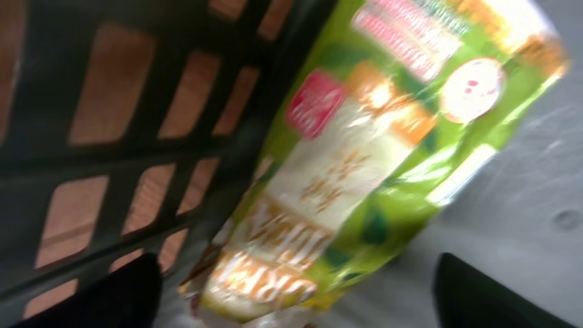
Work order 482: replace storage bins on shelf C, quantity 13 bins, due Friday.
The spot at x=324, y=56 is less than 7 inches from camera, true?
Answer:
yes
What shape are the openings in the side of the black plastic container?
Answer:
Rectangular
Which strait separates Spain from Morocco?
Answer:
The Strait of Gibraltar separates Spain from Morocco.
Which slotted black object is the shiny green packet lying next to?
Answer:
Basket
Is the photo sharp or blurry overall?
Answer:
The photo is blurry overall, with soft edges and smeared details.
From the camera, how far is the dark basket at x=136, y=137 (inches)? Leave out the unit.
Answer:
2.8
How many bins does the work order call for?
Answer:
13 bins
What's the camera depth reading for the spot at x=543, y=277 (inches)? Leave out the unit.
Answer:
4.2
Estimate the camera's range to the spot at x=495, y=14. Measure in inches. Leave out the unit.
Answer:
2.6
